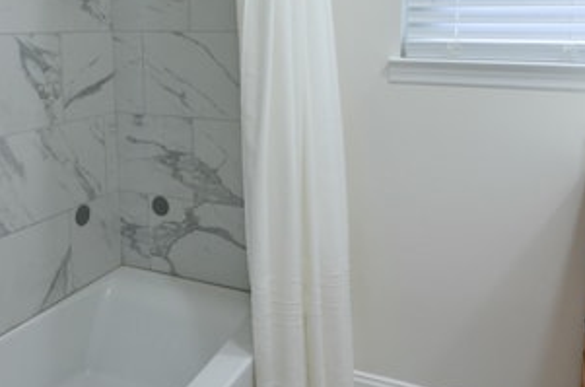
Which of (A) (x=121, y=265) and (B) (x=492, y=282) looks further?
(A) (x=121, y=265)

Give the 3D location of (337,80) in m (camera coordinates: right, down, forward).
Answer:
(0.13, -0.35, 1.76)

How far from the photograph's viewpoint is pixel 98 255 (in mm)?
2220

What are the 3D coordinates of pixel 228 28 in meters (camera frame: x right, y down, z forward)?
(-0.22, -0.57, 1.92)

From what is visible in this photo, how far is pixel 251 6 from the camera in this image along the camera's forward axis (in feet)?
5.04

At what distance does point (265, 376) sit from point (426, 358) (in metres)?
0.55

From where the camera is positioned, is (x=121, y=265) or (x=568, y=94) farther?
(x=121, y=265)

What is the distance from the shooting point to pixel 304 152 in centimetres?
169

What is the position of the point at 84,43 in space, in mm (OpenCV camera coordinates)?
(-737, -529, 1973)

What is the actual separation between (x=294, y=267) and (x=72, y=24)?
1106 millimetres

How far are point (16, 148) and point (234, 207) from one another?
2.47 ft

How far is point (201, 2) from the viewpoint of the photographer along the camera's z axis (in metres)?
1.93

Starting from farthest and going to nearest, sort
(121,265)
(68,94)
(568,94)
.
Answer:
(121,265) > (68,94) > (568,94)

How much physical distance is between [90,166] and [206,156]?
0.43m

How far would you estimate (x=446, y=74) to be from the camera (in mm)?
1727

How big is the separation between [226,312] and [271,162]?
672 mm

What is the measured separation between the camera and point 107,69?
2100mm

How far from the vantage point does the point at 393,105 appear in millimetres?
1814

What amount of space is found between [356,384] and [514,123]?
1029mm

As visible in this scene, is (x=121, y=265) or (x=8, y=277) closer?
(x=8, y=277)

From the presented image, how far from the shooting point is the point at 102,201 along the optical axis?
7.19 feet

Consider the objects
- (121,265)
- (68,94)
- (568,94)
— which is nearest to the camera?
(568,94)

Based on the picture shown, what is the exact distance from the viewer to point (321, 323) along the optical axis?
71.6 inches
